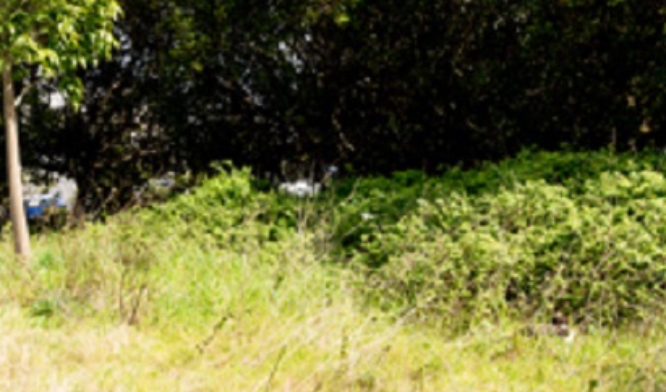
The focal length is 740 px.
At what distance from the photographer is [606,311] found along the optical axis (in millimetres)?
5902

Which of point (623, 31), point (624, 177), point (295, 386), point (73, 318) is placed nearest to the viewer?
point (295, 386)

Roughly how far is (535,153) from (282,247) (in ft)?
16.3

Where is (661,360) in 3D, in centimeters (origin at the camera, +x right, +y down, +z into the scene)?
(168, 85, 419)

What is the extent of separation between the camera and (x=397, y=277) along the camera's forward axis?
6282 millimetres

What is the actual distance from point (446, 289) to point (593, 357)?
52.9 inches

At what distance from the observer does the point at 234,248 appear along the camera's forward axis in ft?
26.1

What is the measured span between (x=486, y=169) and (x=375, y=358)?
16.7 feet

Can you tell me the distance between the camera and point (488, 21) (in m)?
13.2

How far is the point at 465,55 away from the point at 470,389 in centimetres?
970

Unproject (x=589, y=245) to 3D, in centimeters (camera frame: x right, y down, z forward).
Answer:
(196, 38, 615)

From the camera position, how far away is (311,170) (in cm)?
1434

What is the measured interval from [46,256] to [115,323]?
277cm

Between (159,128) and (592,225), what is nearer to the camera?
(592,225)

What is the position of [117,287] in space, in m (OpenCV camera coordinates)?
(-1.85, 0.79, 6.19)

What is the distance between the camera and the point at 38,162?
633 inches

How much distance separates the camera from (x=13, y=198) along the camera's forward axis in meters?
8.80

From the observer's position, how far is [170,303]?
20.2 feet

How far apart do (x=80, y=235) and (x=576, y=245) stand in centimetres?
467

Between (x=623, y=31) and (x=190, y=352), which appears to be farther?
(x=623, y=31)

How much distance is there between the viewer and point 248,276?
6.61 m

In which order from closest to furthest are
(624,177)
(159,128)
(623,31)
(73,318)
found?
(73,318)
(624,177)
(623,31)
(159,128)

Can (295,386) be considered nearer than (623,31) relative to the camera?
Yes
